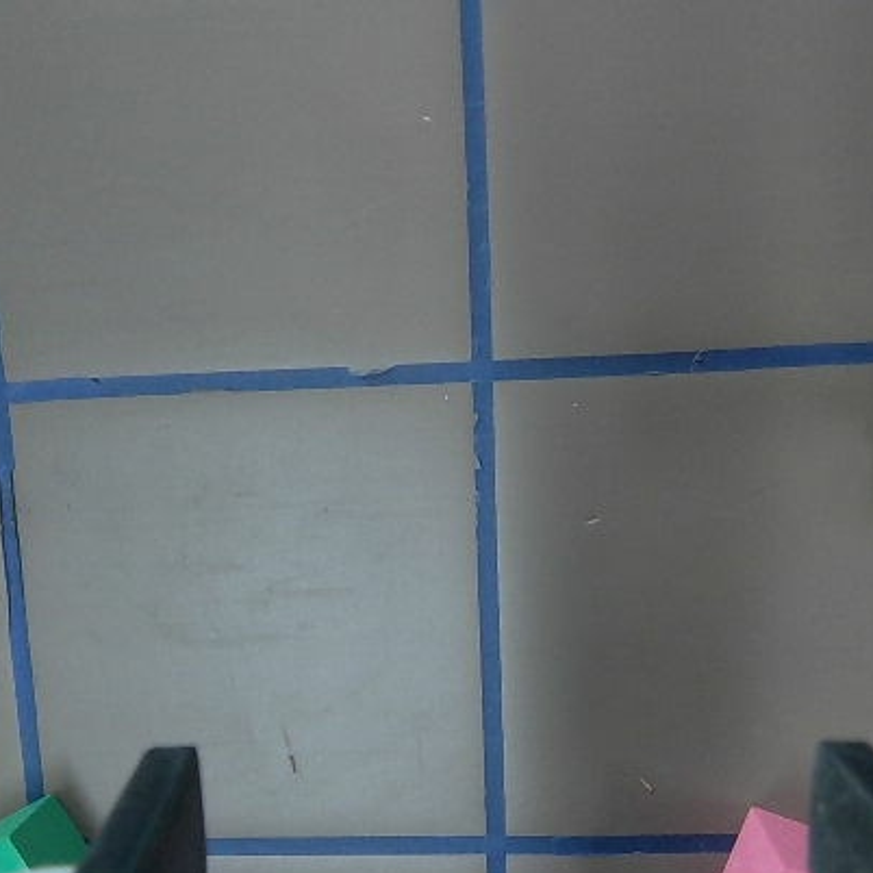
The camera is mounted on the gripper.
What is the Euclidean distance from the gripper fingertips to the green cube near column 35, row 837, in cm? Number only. 42.0
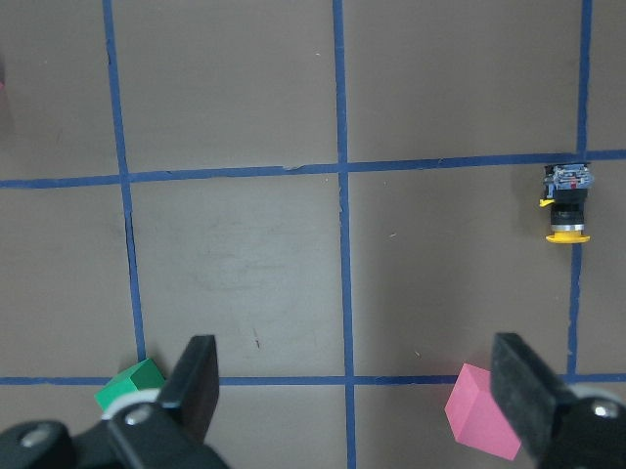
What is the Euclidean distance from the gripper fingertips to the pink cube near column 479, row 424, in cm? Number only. 35.4
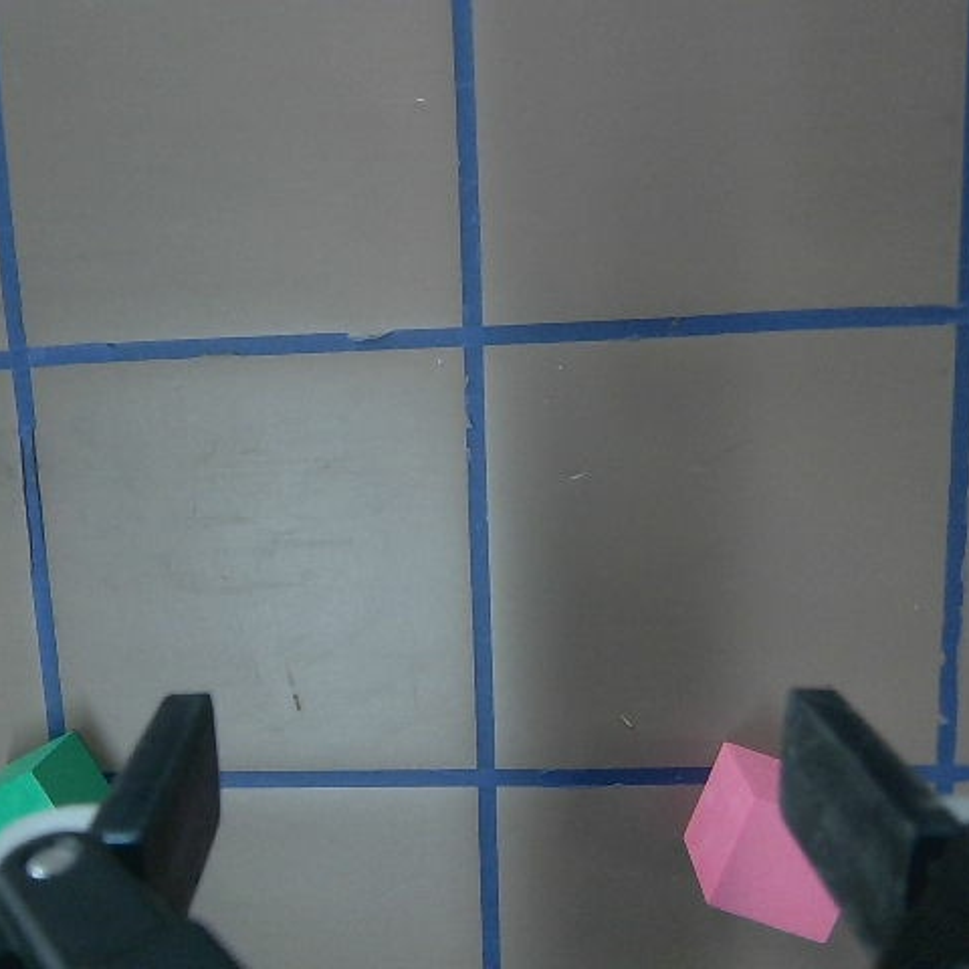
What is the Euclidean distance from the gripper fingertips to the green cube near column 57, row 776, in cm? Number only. 41.6
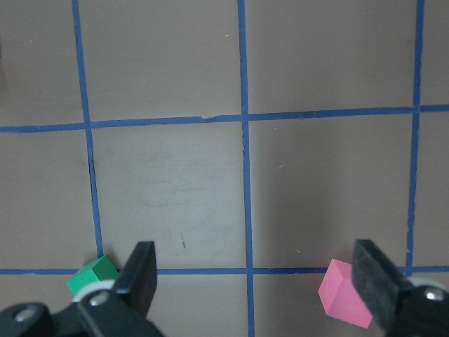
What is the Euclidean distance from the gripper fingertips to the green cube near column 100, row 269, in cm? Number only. 41.7
